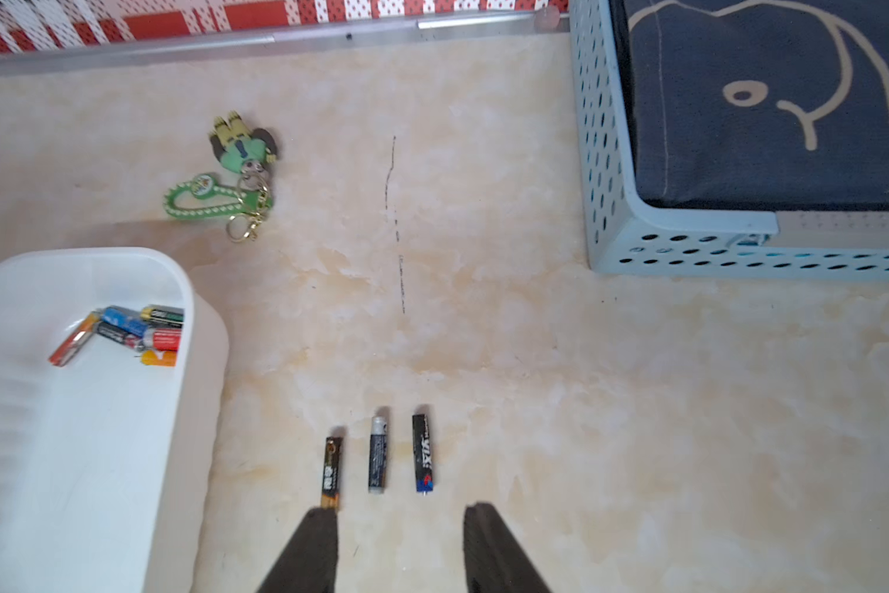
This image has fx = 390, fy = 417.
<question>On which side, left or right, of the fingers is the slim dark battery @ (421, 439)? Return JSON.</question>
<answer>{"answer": "right"}</answer>
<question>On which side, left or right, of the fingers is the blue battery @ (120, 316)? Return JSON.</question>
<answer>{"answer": "left"}</answer>
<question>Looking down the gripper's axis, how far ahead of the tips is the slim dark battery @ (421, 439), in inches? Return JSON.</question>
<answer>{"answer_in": 4.8}</answer>
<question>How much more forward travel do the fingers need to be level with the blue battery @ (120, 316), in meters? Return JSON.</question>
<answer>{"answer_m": 0.193}</answer>
